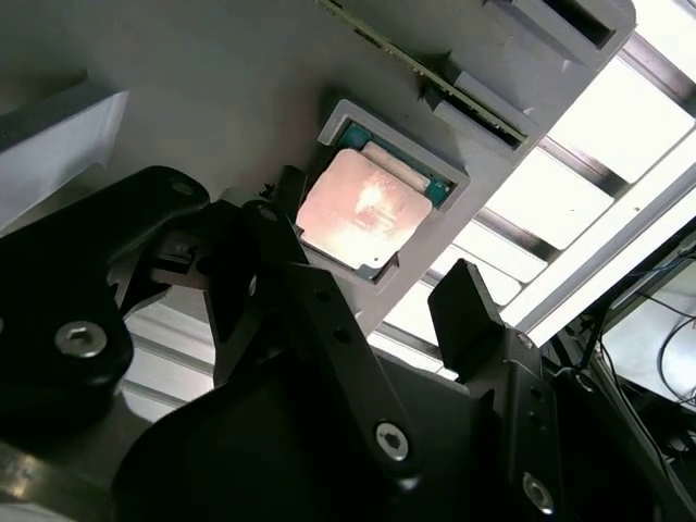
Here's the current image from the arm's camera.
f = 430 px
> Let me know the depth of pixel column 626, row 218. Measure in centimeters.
19.0 centimeters
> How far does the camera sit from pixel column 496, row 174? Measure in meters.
0.172 meters
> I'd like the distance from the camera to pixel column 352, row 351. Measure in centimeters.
7.6 centimeters
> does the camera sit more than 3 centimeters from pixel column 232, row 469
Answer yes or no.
Yes
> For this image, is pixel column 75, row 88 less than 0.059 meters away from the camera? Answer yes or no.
No
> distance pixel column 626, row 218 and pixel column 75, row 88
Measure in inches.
8.9 inches
